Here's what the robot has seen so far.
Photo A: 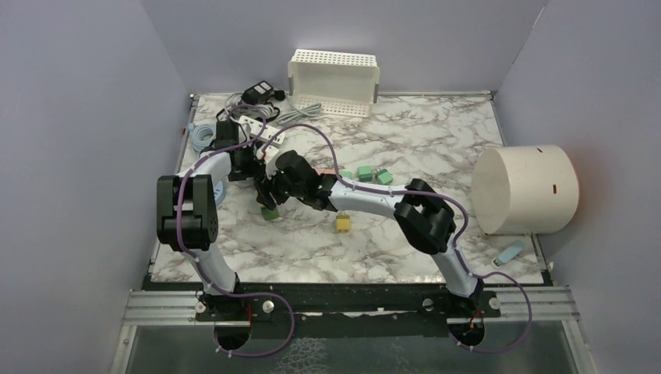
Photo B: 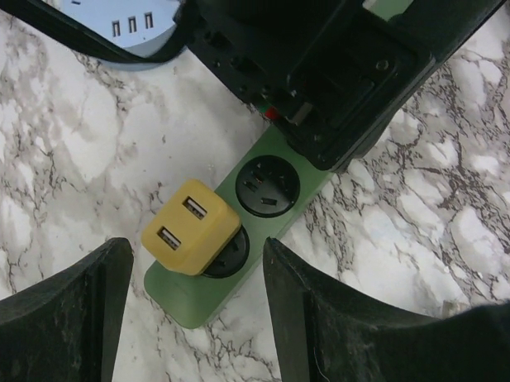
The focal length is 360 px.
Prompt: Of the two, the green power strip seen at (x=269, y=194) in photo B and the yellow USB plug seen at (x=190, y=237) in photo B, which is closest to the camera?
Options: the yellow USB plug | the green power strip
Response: the yellow USB plug

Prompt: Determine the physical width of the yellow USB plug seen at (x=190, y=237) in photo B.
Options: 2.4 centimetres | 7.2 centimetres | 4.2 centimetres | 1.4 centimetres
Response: 4.2 centimetres

